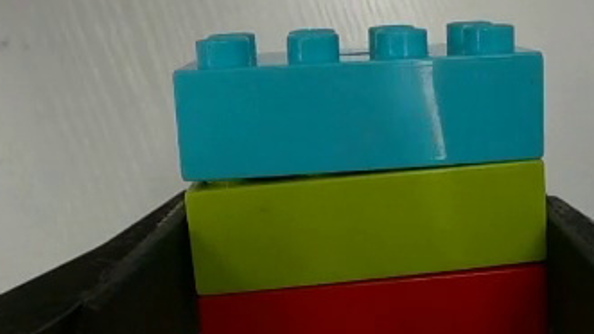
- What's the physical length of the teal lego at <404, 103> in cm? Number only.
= 6.2
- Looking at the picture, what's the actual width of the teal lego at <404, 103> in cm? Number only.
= 2.0
